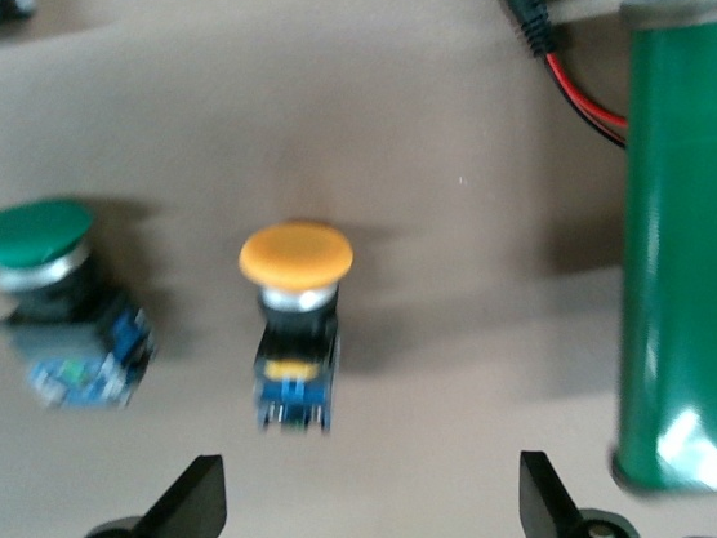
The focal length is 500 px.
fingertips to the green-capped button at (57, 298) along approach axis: 0.015 meters
